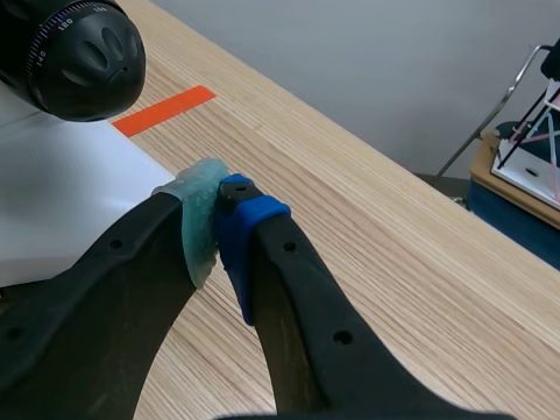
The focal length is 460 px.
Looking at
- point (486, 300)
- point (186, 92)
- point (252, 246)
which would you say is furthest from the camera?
point (186, 92)

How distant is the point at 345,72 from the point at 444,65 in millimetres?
248

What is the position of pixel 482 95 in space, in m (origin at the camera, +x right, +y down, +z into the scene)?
(0.531, -0.300, 1.197)

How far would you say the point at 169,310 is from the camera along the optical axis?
10.8 centimetres

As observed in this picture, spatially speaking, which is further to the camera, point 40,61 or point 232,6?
point 232,6

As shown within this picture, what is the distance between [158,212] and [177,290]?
2.1cm

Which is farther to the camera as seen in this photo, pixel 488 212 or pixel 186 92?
pixel 488 212

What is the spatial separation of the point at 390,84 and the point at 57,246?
1115mm

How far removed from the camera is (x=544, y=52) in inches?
42.56

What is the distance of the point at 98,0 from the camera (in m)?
0.162

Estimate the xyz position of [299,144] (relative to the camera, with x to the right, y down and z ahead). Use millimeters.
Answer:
(17, -55, 386)

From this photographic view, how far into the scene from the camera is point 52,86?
0.509ft

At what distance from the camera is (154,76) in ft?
1.313

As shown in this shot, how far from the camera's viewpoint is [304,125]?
40.7cm

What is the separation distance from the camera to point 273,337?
0.089 meters

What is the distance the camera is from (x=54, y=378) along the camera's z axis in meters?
0.065

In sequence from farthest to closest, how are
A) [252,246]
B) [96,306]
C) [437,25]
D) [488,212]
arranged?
[437,25]
[488,212]
[252,246]
[96,306]

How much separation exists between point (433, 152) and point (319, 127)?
1030mm

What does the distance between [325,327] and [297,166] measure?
300mm

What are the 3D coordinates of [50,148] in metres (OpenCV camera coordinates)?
(-0.116, -0.031, 0.223)

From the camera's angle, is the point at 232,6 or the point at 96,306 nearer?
the point at 96,306

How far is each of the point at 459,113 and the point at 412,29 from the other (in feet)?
0.950

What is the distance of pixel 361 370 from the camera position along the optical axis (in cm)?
6.3
